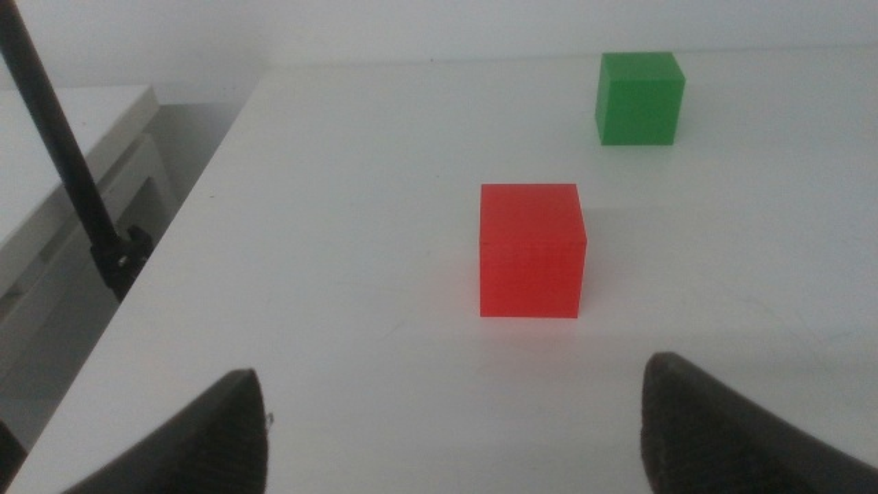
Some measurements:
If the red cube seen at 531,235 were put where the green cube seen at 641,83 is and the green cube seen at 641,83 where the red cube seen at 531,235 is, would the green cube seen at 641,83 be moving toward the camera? yes
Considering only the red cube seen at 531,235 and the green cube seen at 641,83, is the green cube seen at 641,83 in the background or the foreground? the background
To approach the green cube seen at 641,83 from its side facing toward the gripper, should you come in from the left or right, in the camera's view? left
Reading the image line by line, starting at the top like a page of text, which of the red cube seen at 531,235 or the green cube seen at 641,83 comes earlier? the green cube
